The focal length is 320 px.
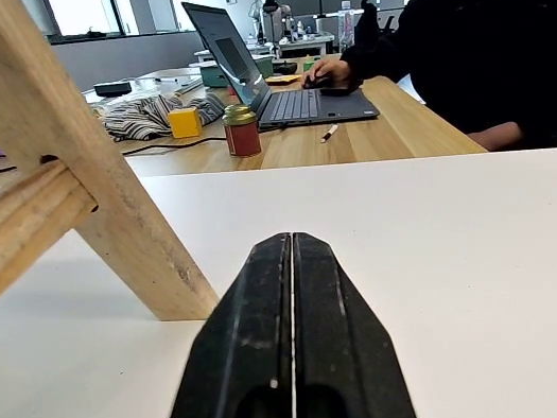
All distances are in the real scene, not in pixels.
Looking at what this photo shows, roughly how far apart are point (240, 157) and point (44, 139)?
412 millimetres

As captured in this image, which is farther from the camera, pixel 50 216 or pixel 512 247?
pixel 512 247

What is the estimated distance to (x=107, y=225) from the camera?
16.1 centimetres

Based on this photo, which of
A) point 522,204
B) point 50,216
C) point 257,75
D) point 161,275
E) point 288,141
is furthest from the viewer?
point 257,75

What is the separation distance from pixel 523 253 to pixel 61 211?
288 millimetres

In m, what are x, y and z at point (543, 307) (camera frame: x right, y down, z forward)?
(0.159, 0.059, 0.186)

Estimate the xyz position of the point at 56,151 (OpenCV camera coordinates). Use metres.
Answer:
(-0.094, -0.024, 0.142)

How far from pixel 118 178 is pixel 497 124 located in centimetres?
92.8

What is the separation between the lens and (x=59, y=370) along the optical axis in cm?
18.4

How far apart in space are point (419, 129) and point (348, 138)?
12.8cm

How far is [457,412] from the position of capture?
13.8cm

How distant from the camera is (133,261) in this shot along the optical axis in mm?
175

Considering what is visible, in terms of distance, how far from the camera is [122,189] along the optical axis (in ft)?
0.50

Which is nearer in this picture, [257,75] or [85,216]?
[85,216]

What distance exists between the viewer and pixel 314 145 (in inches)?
22.00

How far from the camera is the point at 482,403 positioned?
141 millimetres

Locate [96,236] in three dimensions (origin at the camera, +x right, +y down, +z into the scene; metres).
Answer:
(-0.093, 0.014, 0.167)

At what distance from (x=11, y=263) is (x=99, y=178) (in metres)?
0.05

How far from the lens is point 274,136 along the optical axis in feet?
2.06

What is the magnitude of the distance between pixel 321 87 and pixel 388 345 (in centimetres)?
96.3

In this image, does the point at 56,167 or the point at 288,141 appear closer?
the point at 56,167

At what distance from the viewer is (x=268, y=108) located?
797mm

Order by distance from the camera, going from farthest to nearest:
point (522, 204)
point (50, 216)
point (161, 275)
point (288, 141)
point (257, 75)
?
point (257, 75) → point (288, 141) → point (522, 204) → point (161, 275) → point (50, 216)
